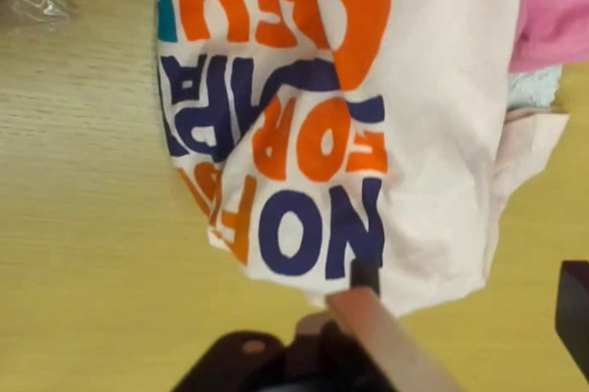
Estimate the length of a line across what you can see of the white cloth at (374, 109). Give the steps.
Real size ≈ 19.4 cm
Edges: (163, 109), (535, 109)
Apparent size = 535 − 163 = 372 px
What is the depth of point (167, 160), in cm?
32.1
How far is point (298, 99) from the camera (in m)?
0.26
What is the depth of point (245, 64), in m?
0.27
